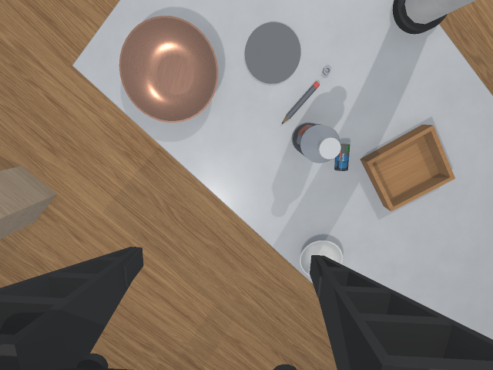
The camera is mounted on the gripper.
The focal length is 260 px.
Q: Do the fingers need to come up or go down in the wrist cam's view to aim at the pencil seen at (301, 101)? Tell me briefly.
A: Direction: up.
Q: What lateral and vertical jog brings the TCP onto the line toward the bottle seen at (316, 142)? Answer in a sentence.
A: I'd say 102 millimeters right and 21 millimeters up.
Q: Tell me the distance from the camera to the battery seen at (342, 158). Tell me briefly.
A: Maybe 504 millimeters.
Q: The bottle seen at (316, 142) — how far ahead of the fingertips along the approach axis? Tell me briefly.
A: 295 millimeters or so.
Q: What's the spacing between the jaw tips and the surface at (276, 183)? Tell me briefly.
A: 441 millimeters away.
Q: For the next grasp on the pencil seen at (301, 101), shift left or shift right? Tell me briefly.
A: Looks like right.
